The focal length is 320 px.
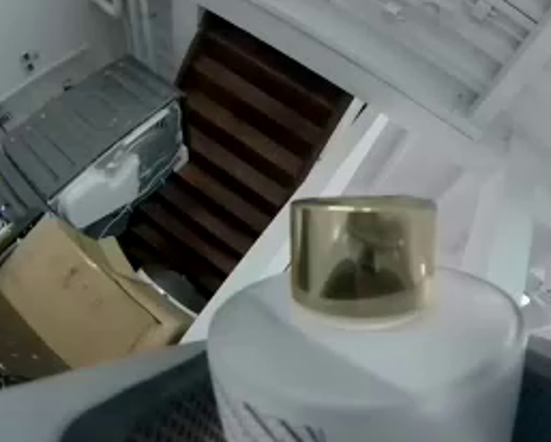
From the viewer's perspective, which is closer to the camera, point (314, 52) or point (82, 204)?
point (82, 204)

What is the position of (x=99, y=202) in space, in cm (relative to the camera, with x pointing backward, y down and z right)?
(-161.1, -7.5, -87.9)

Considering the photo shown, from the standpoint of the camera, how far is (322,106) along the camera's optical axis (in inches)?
83.73

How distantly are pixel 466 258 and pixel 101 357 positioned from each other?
1.56 meters

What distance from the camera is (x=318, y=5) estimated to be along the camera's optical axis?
1792 mm

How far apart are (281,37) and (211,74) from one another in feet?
2.38

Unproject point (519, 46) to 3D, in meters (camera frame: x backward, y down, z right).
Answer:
(-1.209, -0.911, 1.228)

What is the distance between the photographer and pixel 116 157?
62.83 inches

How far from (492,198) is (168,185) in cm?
262.0

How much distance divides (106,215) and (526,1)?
2427 millimetres

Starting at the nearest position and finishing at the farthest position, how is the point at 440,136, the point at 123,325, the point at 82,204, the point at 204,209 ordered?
1. the point at 123,325
2. the point at 82,204
3. the point at 440,136
4. the point at 204,209

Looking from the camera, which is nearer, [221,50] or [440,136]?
[440,136]

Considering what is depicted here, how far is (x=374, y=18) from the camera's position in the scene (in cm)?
163.6

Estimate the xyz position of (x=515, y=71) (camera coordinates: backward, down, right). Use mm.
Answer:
(-1188, -731, 1147)

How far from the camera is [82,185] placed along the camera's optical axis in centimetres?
147.6

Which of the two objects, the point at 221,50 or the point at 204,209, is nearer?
the point at 221,50

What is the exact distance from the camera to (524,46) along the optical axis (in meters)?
1.14

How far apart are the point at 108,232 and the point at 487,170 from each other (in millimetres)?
2225

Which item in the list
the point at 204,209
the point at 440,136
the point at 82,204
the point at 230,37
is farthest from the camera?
the point at 204,209

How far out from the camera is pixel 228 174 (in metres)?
2.63

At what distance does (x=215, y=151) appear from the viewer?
8.658 feet

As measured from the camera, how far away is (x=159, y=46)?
2723 mm

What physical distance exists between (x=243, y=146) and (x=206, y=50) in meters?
0.82
